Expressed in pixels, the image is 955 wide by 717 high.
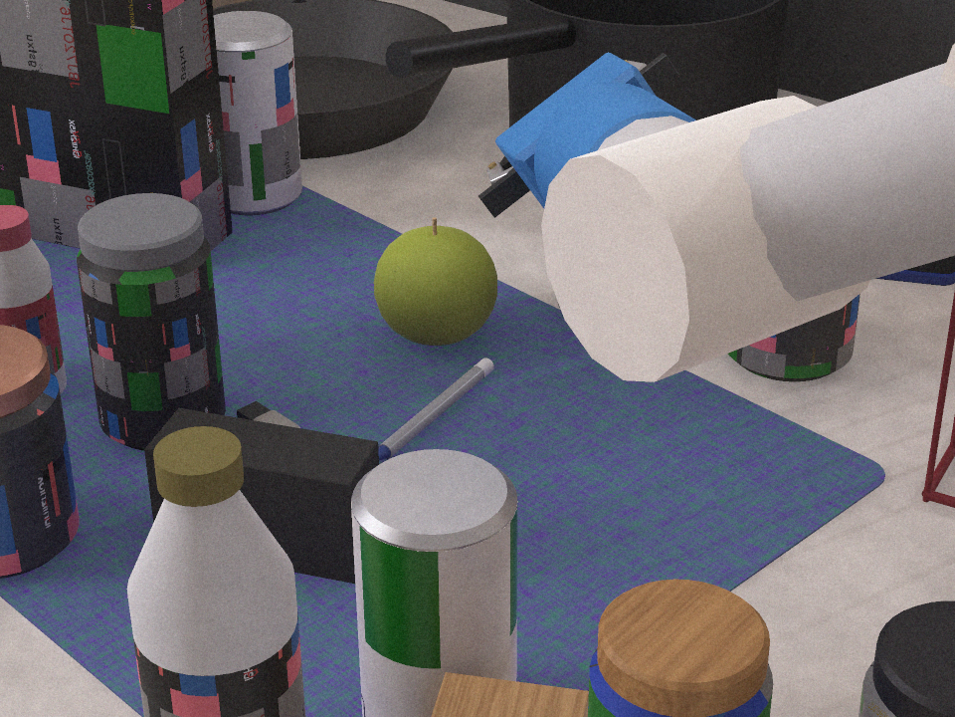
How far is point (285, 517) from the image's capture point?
82.9 cm

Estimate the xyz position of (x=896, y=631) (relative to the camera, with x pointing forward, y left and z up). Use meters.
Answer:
(0.581, -0.139, -0.091)

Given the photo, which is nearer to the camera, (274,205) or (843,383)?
(843,383)

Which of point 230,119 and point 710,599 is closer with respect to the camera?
point 710,599

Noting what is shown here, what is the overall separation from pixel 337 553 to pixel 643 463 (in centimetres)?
18.3

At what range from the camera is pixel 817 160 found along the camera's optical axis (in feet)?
2.094

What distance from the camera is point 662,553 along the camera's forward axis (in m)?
0.857

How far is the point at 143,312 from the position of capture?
0.885m

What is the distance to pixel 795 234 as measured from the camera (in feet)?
2.114

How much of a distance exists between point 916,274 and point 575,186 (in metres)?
0.478

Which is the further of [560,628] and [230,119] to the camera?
[230,119]

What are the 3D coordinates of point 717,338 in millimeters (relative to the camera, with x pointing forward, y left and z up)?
(656, -90, 8)

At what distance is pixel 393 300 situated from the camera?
3.268ft

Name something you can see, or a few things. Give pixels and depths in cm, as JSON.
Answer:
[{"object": "bottle", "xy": [213, 593], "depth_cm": 60.6}]

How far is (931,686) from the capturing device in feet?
1.832

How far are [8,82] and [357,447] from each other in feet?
1.339

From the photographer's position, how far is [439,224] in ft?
3.822

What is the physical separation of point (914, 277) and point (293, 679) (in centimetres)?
58.4
